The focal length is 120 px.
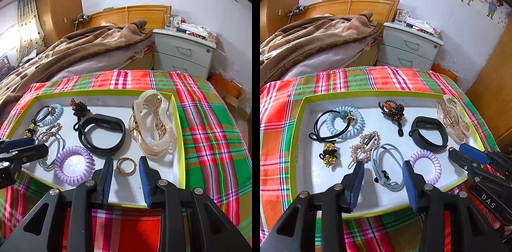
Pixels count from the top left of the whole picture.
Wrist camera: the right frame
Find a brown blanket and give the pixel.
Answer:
(287, 48)

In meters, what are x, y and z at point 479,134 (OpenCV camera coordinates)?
(0.225, 0.017, 0.222)

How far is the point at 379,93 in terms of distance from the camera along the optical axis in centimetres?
17.6

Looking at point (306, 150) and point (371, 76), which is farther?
point (371, 76)

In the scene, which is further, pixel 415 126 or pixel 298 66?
pixel 298 66

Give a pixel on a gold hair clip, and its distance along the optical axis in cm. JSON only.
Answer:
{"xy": [365, 147], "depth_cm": 14.7}

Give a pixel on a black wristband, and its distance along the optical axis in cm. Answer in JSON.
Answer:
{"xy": [429, 135], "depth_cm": 18.5}

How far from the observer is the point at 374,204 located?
4.37 inches

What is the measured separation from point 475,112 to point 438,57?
2.829 ft

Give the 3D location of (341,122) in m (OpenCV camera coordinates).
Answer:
(-0.063, -0.005, 0.160)

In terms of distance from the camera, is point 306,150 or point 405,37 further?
point 405,37

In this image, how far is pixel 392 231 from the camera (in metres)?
0.095

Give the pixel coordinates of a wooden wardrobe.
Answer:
(510, 68)

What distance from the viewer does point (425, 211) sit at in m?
0.061

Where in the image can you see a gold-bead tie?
(328,157)

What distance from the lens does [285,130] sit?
0.133 m

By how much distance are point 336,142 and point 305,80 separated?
0.546 feet

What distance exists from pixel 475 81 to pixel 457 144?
1.323m

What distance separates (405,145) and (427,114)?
85 millimetres

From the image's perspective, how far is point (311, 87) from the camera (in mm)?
191

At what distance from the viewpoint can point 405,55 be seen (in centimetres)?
71.0

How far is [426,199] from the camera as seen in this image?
2.61 inches

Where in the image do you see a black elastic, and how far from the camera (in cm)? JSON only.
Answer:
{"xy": [344, 122], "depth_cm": 16.1}
